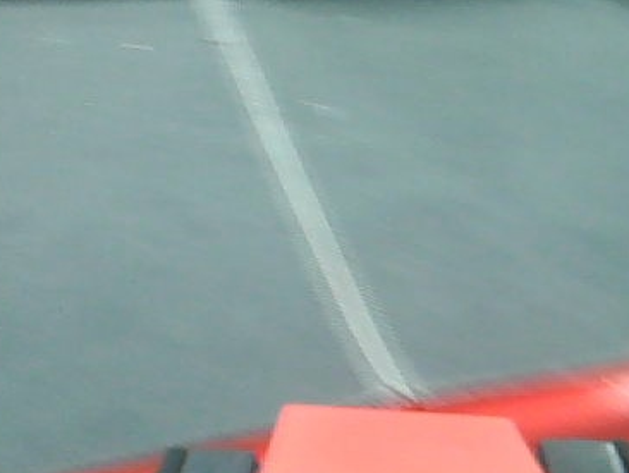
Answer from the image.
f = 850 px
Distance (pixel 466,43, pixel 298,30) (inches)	8
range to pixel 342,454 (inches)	4
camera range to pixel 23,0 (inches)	45
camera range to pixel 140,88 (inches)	36
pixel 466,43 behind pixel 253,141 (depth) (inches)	10
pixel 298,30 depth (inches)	43
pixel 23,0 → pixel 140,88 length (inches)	13
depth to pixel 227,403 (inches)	20
